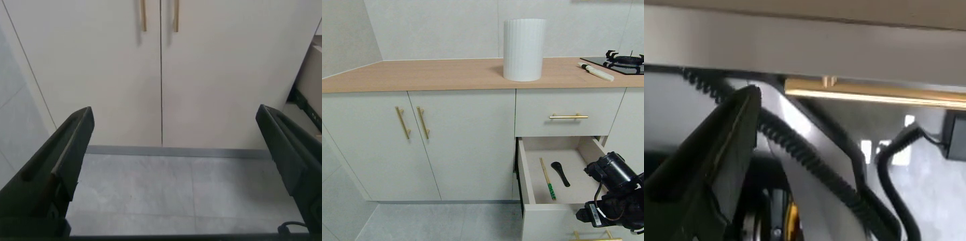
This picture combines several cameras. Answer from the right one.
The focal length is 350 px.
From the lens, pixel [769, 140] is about 448 millimetres away.
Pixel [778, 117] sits 442 millimetres from the camera.
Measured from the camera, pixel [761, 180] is 494 millimetres away.
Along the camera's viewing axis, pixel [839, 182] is 457 millimetres out.
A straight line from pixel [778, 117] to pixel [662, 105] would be 146 millimetres long.
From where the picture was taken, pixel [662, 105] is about 473 millimetres away.
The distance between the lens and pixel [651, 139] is 496 millimetres.
